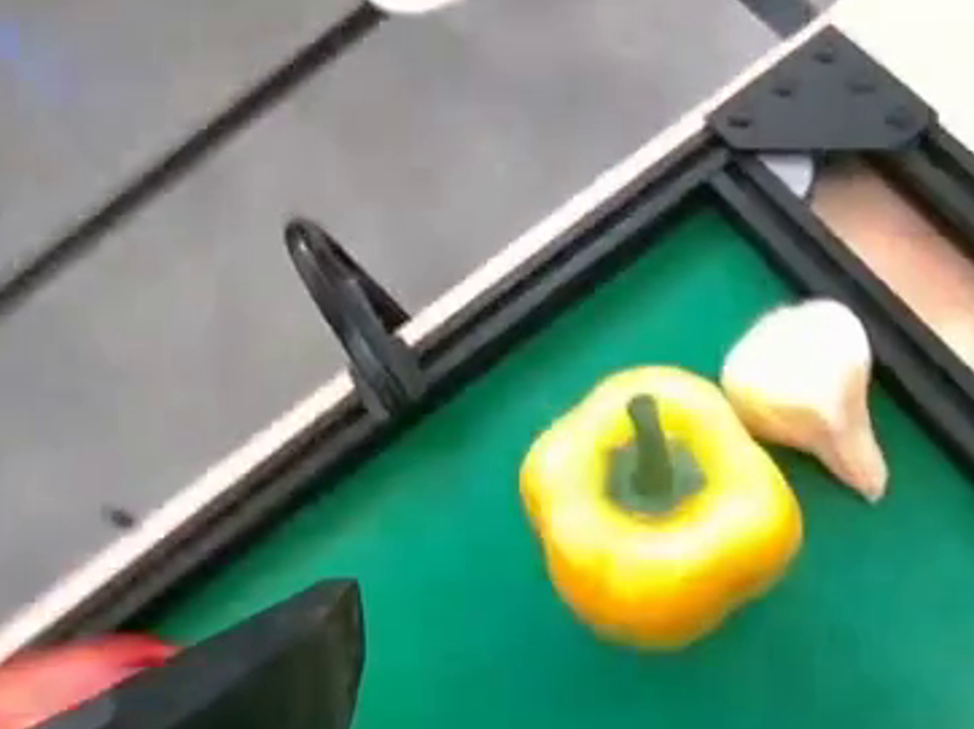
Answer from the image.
For someone facing the camera, would it be right to tell them the white garlic bulb at 811,391 is on their right compared to the yellow pepper at 663,507? no
I want a half-size crop that includes the white garlic bulb at 811,391. Which half do I discard, left or right? left
